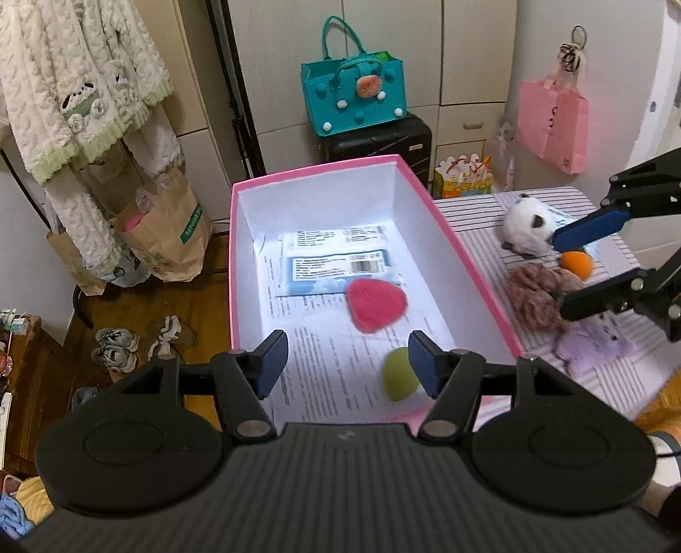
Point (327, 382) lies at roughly 306 mm from the camera.
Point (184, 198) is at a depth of 1020 mm.
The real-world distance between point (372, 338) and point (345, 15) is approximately 955 mm.
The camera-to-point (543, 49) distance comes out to 793 mm.
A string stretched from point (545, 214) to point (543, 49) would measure 970 mm.
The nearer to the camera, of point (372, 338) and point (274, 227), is point (372, 338).
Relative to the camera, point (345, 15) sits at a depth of 768 mm.
